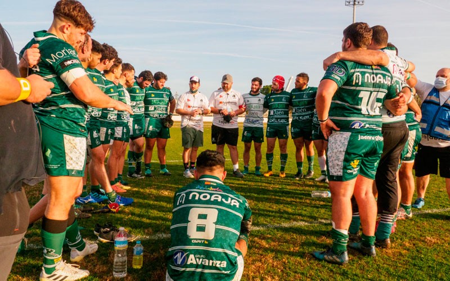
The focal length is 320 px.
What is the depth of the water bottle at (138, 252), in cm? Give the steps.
Edges: (138, 240), (137, 268)
Physical size ≈ 29.6 cm
Size in the image = sqrt((138 - 137)^2 + (268 - 240)^2) = 28 px
Depth = focal length * physical size / size in the image = 320 * 29.6 / 28 = 338.3 cm
